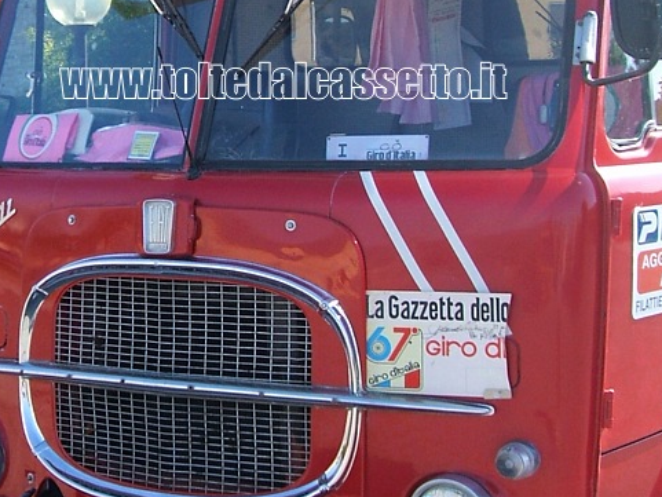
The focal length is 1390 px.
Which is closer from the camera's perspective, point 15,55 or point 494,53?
point 494,53

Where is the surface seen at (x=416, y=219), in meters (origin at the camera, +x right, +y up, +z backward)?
(0.23, 0.08, -3.69)

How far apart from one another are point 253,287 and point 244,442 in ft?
1.45

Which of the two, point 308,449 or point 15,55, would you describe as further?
point 15,55

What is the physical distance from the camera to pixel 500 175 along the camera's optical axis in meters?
3.73

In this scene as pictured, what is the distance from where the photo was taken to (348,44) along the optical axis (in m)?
4.14

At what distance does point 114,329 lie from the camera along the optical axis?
13.1 ft

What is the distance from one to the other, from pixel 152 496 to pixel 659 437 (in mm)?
1458

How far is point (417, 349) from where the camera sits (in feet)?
12.0

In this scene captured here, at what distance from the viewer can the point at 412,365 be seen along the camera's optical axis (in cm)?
368

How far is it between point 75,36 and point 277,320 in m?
1.41

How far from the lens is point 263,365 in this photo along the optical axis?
12.5 ft

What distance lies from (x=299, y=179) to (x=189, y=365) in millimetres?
603

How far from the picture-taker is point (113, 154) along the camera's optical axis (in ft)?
14.0

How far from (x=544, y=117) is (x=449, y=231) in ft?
1.42

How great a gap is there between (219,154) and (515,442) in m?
1.20

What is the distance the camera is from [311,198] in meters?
3.80

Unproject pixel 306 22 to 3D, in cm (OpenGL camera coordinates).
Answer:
(-7, 67, -414)

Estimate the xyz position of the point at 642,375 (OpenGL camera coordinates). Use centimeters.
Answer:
(85, -35, -384)

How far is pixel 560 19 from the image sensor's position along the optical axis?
3861 millimetres

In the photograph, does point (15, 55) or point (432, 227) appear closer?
point (432, 227)
